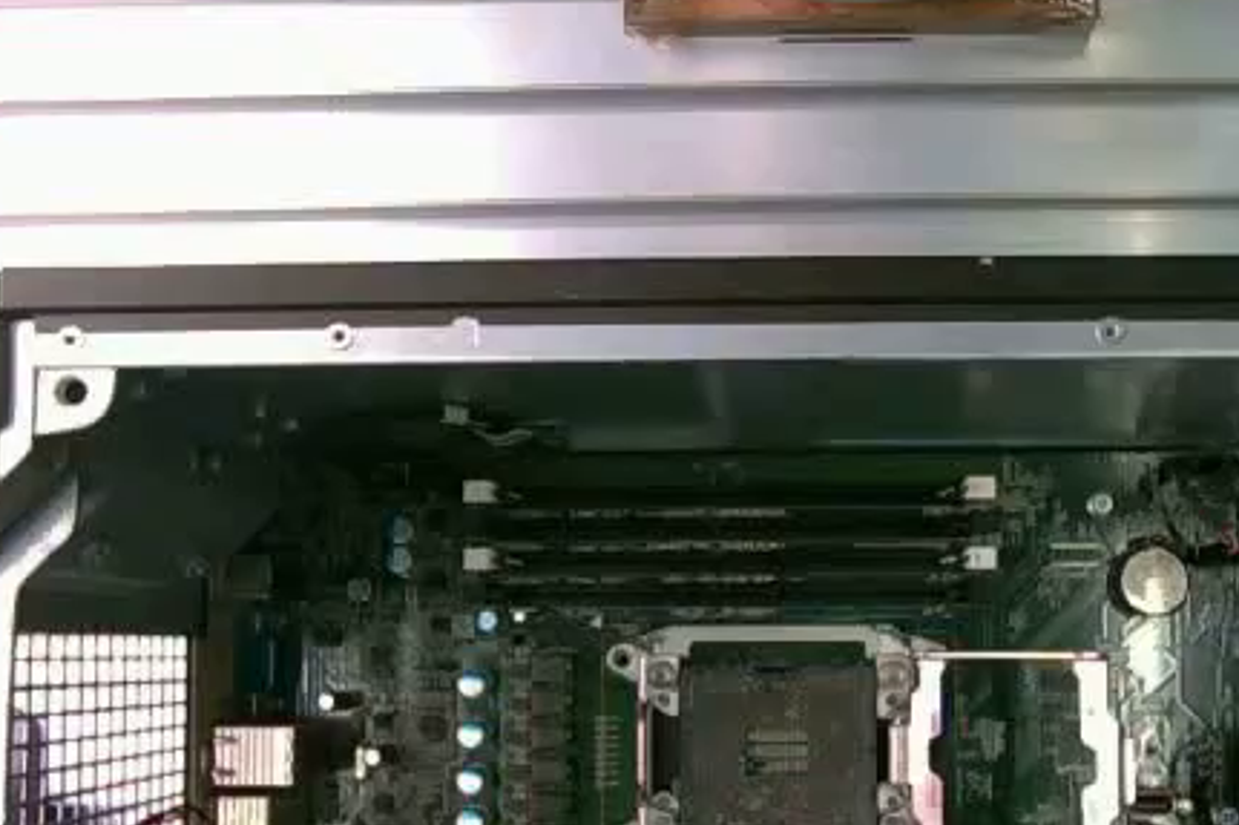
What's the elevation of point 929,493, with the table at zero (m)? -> Its height is 0.017 metres.
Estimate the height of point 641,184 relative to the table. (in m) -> It's 0.000 metres up.
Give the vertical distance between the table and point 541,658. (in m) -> Its height is 0.016 metres.
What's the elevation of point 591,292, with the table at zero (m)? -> It's 0.163 metres up.
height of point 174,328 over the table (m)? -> Its height is 0.163 metres.
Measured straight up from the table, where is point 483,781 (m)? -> It's 0.017 metres up.
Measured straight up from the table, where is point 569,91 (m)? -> Its height is 0.000 metres.
